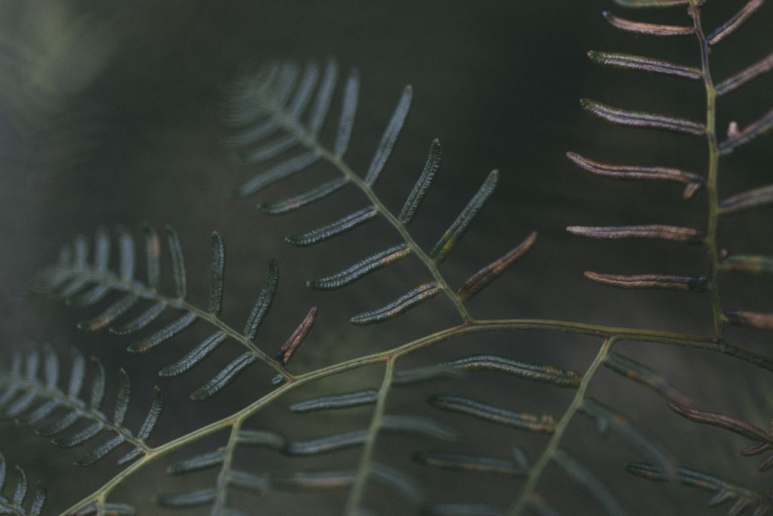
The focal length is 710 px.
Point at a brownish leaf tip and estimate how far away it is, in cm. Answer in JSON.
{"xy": [494, 269], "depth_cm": 10.4}
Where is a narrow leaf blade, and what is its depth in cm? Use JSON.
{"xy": [643, 118], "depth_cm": 10.0}
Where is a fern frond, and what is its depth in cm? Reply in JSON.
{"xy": [299, 135], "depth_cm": 10.8}
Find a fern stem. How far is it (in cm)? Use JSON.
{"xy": [180, 305], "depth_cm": 10.7}
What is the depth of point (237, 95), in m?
0.111
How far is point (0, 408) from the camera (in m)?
0.115
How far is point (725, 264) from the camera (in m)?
0.091
